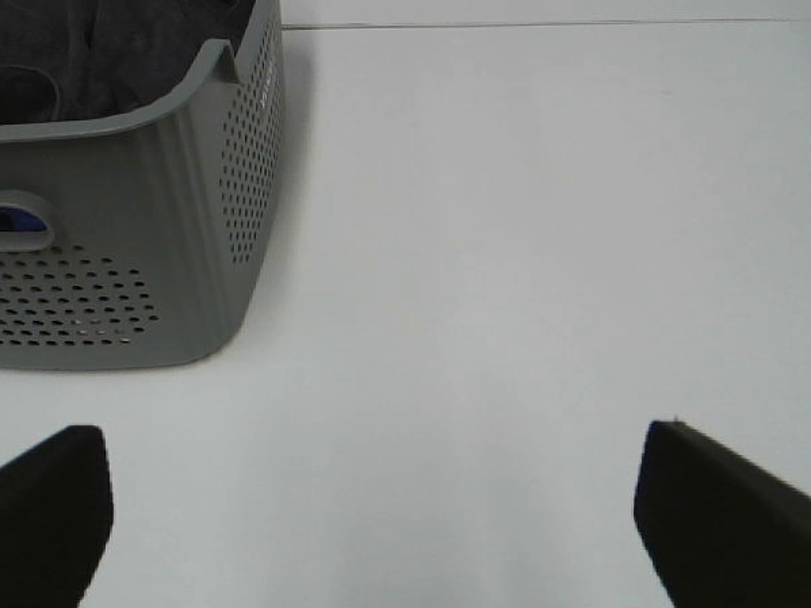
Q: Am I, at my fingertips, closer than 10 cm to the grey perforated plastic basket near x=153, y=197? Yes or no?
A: no
